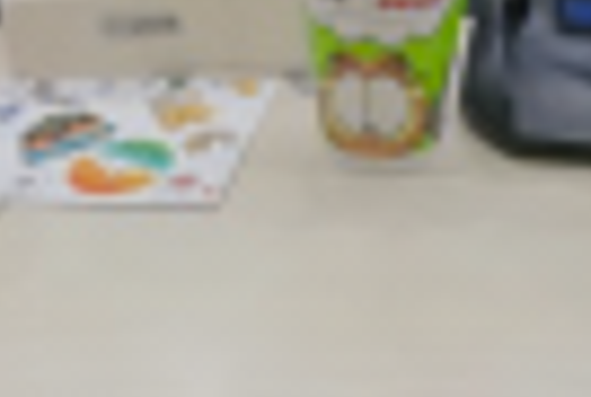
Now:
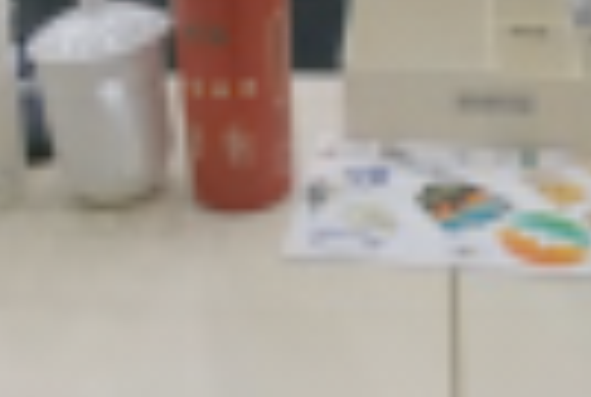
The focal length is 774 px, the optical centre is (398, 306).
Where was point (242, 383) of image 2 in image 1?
out of view
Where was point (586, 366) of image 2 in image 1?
[55, 305]
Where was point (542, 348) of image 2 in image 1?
[25, 285]
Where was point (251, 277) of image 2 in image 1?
out of view
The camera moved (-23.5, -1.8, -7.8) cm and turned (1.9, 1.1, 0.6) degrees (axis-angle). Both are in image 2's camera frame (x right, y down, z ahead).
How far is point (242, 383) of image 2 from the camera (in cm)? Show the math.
Match in image 1: out of view, so can't triangulate
Estimated depth ≈ 35.2 cm
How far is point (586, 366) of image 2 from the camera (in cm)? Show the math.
Match in image 1: (55, 305)
Lens distortion: too large to triangulate
Estimated depth ≈ 36.6 cm
